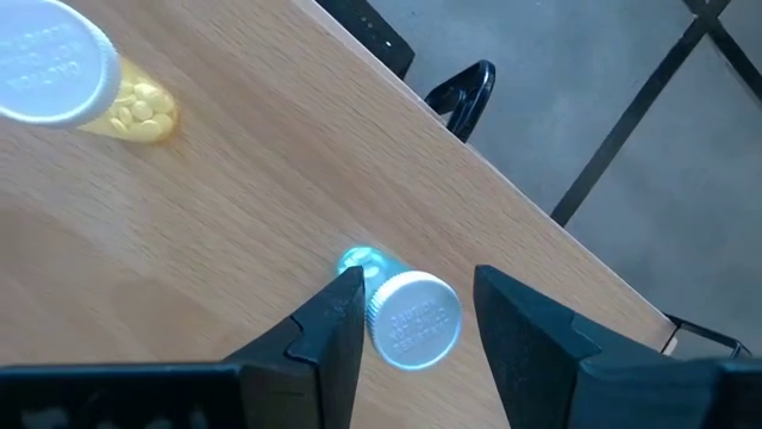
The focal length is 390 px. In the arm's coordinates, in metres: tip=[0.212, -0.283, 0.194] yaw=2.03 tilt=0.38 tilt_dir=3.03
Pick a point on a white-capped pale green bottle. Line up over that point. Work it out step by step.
White-capped pale green bottle: at (410, 316)
Spot straight below the gripper: (426, 281)
Gap right in the image ≈ -0.008 m
Gap up in the image ≈ -0.006 m
Image right, in the arm's axes = (cos(yaw), sin(yaw)) = (cos(2.03), sin(2.03)) = (-0.443, 0.896)
Image up, in the arm's axes = (-sin(yaw), cos(yaw)) = (-0.896, -0.443)
Move = gap right * image right + gap up * image up = -0.008 * (-0.443, 0.896) + (-0.006) * (-0.896, -0.443) = (0.009, -0.005) m
Goal = tip + move = (0.212, -0.283) + (0.009, -0.005) = (0.221, -0.288) m
Distance to move = sqrt(0.009^2 + (-0.005)^2) = 0.010 m
Lined up already (within 0.02 m)? 0.010 < 0.02, so yes
